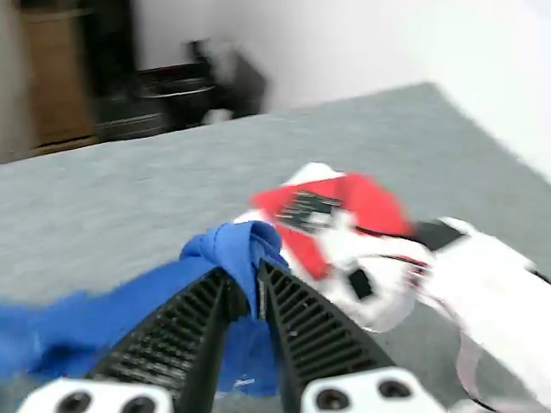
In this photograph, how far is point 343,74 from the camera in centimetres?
103.1

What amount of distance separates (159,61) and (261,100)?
1.891ft

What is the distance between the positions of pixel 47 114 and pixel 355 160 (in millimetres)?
1212

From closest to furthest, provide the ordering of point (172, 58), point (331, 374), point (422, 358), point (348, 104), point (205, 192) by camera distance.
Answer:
1. point (331, 374)
2. point (422, 358)
3. point (205, 192)
4. point (348, 104)
5. point (172, 58)

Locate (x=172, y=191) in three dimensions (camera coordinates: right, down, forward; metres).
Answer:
(-0.138, -0.016, 0.587)

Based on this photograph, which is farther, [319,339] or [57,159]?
[57,159]

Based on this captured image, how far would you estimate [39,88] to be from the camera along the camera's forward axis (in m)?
1.338

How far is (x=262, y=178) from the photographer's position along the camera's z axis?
0.618 meters

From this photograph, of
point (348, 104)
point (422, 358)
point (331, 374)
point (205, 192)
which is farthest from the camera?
point (348, 104)

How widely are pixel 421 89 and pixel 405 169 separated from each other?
28.3 centimetres

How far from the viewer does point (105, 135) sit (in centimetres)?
154.2

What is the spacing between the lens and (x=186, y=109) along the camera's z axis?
1.534m

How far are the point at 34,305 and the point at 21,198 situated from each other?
0.193 meters

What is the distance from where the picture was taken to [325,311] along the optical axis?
0.099 meters

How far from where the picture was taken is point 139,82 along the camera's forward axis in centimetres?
163.8

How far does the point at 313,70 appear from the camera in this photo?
45.05 inches

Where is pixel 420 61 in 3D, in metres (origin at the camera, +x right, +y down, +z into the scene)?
(0.320, -0.289, 0.809)

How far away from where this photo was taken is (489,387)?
1.319 feet

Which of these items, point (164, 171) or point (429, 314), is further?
point (164, 171)

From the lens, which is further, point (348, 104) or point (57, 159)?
point (348, 104)

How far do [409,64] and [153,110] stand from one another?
106.7 centimetres

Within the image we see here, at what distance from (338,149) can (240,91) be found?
88.1 centimetres

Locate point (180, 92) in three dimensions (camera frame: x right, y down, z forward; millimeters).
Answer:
(-329, -427, 1531)
